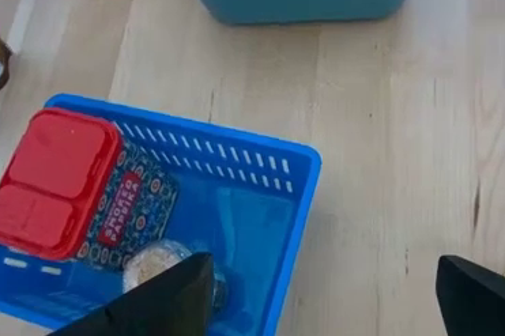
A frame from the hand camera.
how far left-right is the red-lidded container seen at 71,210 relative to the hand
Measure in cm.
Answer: 10.0 centimetres to the left
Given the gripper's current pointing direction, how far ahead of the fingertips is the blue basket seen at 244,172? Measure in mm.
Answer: 138 millimetres
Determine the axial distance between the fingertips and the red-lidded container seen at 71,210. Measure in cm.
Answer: 7.6 centimetres
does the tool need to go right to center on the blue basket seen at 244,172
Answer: no
